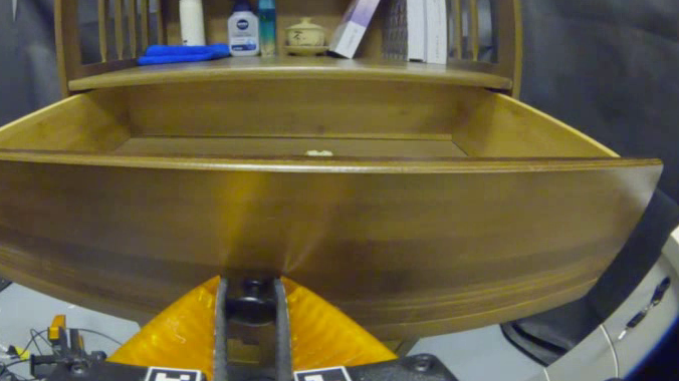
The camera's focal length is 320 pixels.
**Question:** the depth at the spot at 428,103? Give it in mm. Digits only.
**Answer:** 424

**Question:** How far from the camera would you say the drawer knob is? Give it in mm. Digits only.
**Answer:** 124

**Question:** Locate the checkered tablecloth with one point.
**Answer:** No checkered tablecloth visible.

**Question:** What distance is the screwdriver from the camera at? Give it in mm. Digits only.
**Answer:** Not in view.

